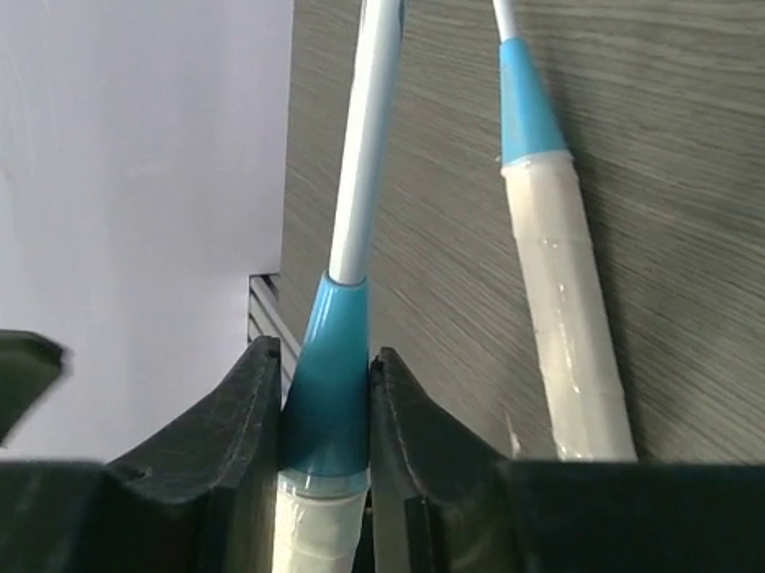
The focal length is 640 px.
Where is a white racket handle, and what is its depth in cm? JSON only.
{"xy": [552, 234], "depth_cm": 22.1}
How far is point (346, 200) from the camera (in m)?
0.11
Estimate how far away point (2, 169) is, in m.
0.52
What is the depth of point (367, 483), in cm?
13.1
